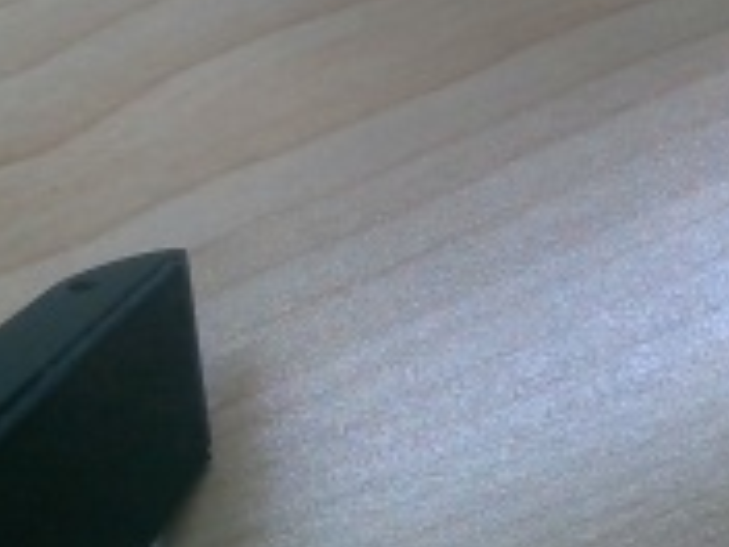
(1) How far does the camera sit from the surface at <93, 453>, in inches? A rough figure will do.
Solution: 3 inches
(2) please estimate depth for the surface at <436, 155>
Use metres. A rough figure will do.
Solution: 0.14 metres
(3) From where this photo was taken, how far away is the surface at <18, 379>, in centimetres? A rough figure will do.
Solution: 8 centimetres
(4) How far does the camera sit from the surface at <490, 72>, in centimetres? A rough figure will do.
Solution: 15 centimetres
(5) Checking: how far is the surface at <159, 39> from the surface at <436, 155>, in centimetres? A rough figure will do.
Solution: 5 centimetres
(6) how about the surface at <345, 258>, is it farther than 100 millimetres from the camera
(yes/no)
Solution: yes
